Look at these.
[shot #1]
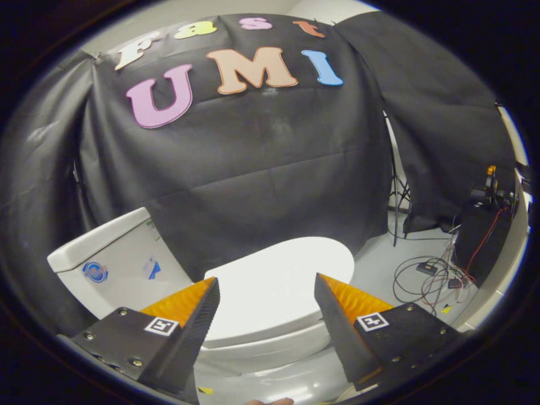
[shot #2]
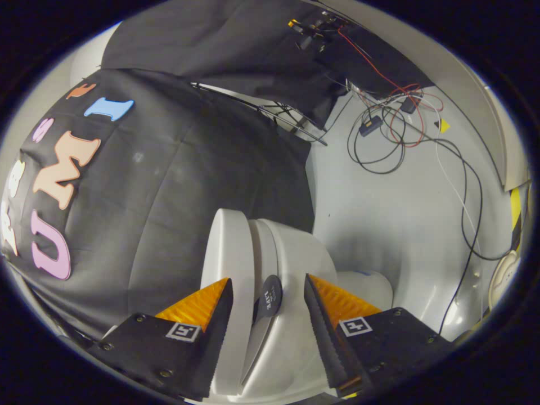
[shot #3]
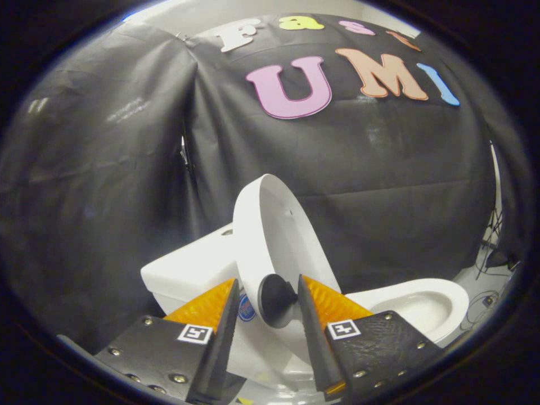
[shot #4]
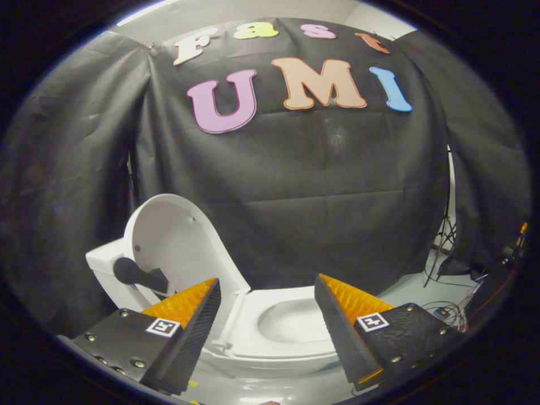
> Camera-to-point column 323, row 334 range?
Around 37.7 cm.
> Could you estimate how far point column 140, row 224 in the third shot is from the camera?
Its depth is about 45.4 cm.
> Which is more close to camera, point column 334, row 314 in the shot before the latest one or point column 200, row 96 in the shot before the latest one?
Going with point column 334, row 314 in the shot before the latest one.
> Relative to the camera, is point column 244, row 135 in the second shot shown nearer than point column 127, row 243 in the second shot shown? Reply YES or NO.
NO
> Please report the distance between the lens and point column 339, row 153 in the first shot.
Looks like 75.9 cm.
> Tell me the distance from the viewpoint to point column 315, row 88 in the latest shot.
Maybe 58.5 cm.
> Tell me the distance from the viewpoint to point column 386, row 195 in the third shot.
Maybe 55.3 cm.
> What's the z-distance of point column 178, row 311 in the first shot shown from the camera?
About 7.7 cm.
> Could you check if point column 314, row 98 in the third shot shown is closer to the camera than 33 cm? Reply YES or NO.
NO
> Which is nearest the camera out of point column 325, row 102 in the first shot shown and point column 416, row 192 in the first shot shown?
Point column 325, row 102 in the first shot shown is nearer the lens.
